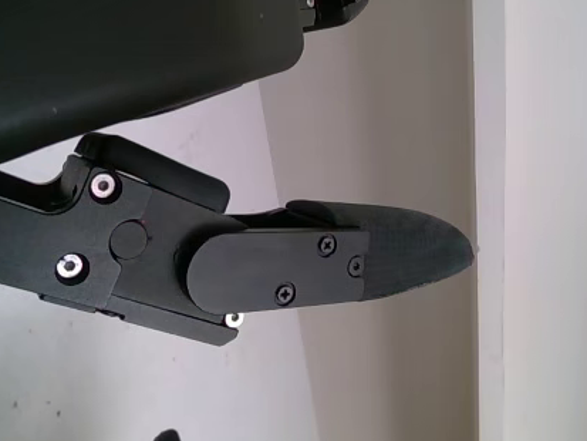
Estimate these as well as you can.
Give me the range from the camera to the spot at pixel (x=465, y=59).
Approximately 0.487 m

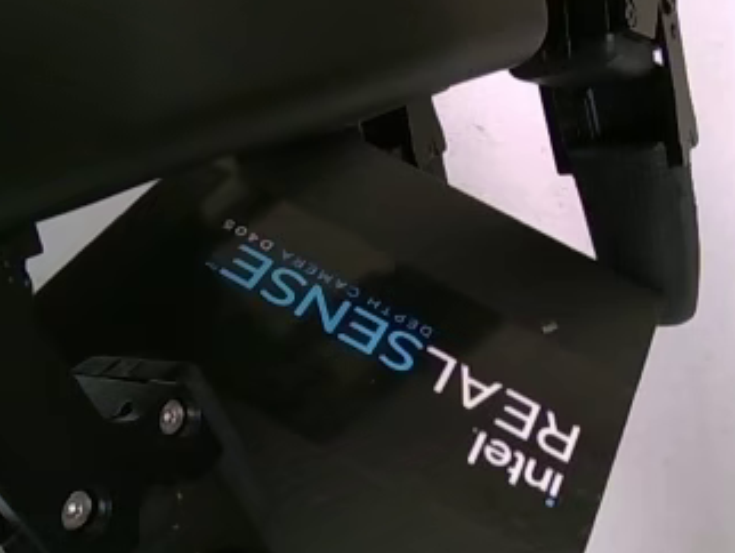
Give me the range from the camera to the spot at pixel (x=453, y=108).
Approximately 0.279 m

